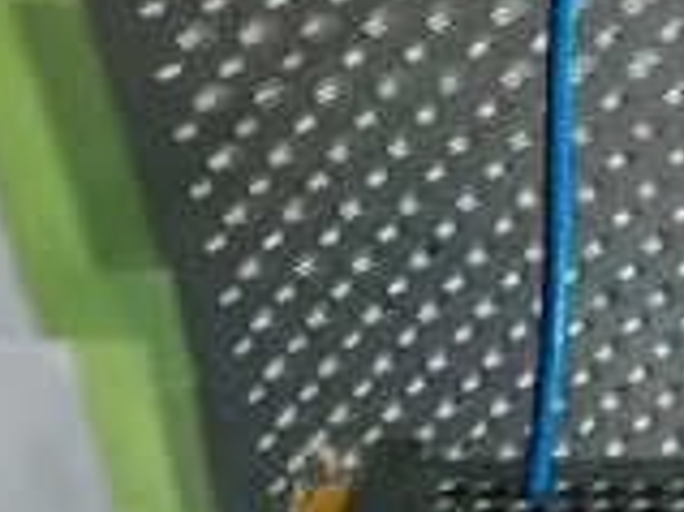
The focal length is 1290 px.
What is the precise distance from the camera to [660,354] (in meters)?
0.44

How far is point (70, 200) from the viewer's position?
0.46 metres

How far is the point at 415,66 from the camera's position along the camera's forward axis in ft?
1.36

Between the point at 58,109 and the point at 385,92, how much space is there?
0.353 ft

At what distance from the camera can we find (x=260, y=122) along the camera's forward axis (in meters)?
0.43

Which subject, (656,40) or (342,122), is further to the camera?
(342,122)

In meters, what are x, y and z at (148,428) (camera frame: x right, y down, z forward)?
(-0.071, 0.064, 0.495)

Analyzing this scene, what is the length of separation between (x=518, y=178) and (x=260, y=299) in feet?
0.34

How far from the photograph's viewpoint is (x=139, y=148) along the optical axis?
44.7 cm

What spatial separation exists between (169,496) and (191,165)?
0.450ft

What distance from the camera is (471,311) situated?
17.64 inches

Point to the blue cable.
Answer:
[557,191]

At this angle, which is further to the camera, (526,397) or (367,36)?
(526,397)

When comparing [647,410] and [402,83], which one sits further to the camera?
[647,410]

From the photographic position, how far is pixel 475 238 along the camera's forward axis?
43.7 cm

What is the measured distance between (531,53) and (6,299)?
20.7cm

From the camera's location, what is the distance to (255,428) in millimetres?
486

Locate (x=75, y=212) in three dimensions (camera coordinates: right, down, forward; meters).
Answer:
(-0.089, -0.014, 0.462)
